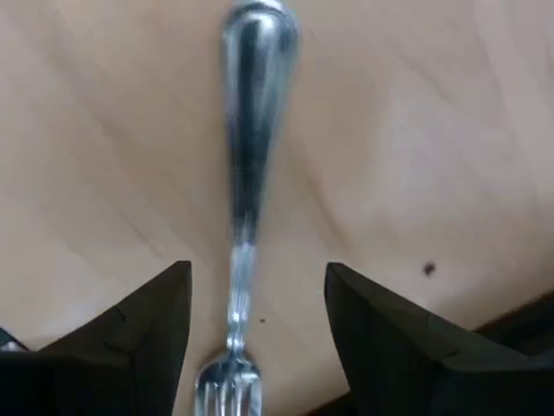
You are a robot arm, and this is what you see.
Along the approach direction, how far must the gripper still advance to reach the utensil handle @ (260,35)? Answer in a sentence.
Along the tool axis, the utensil handle @ (260,35) sits beyond the tool tip by 0.014 meters.

